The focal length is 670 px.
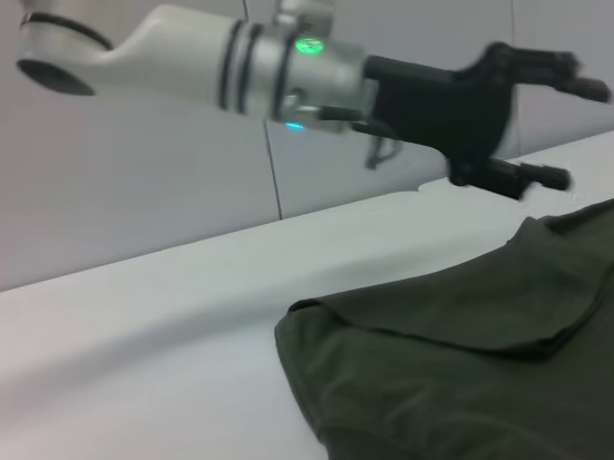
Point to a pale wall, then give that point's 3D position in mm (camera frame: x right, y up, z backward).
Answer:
(116, 185), at (-214, 50, -761)

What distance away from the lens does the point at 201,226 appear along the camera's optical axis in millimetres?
813

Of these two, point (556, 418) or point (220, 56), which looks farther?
point (220, 56)

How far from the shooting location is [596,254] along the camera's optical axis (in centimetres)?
54.9

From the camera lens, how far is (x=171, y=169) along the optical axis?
0.785m

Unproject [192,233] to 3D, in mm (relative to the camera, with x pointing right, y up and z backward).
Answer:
(-138, -4, -810)

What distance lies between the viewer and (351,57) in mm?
450

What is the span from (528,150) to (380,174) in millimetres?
251

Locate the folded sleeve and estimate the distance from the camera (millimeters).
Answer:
[505, 309], 479 millimeters

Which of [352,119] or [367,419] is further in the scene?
[352,119]

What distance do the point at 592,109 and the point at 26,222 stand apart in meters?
0.809

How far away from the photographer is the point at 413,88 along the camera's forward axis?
1.474ft

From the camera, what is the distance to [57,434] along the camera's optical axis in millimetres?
425

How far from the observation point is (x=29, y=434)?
43.0cm

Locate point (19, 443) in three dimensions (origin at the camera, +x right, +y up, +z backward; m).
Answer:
(-0.177, -0.132, -0.421)

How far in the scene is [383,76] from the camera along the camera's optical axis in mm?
449

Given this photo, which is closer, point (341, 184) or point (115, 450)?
point (115, 450)

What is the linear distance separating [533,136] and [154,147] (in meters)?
0.555

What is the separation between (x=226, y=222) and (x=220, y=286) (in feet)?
0.640
